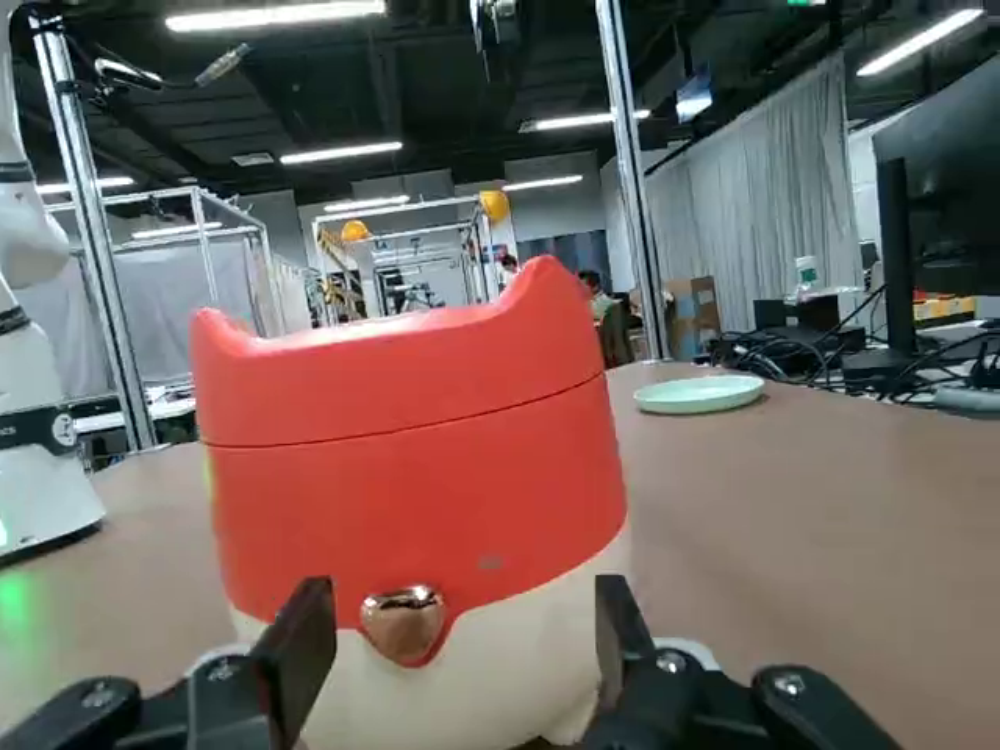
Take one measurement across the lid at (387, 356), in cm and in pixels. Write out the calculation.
Physical size ≈ 14.5 cm
Endpoints: (196, 386), (593, 325)
Size in pixels = √((593 − 196)² + (386 − 325)²) = 402 px
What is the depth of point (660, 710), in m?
0.087
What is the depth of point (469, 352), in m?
0.190
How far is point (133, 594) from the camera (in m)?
0.473
